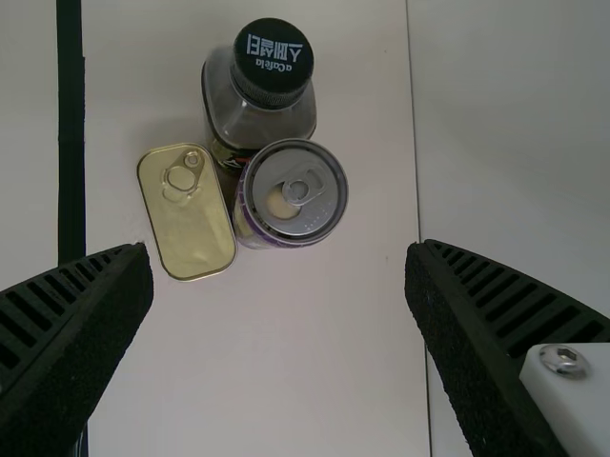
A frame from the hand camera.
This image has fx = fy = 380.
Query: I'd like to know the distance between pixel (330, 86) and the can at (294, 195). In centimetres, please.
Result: roughly 21.1cm
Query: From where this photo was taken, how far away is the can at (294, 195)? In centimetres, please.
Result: Close to 19.1cm.
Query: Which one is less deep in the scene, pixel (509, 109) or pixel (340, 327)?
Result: It looks like pixel (509, 109) is nearer.
